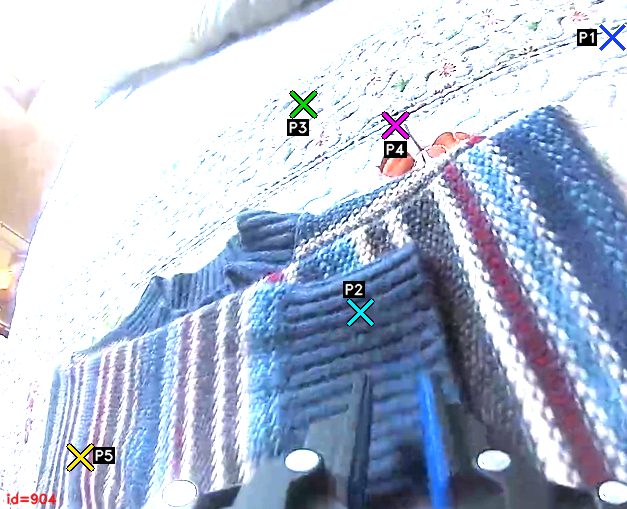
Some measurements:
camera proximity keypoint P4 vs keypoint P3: keypoint P4
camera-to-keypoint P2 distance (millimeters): 152
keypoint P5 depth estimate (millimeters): 245
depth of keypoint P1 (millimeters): 157
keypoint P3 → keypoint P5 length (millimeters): 348
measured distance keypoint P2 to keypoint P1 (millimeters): 217
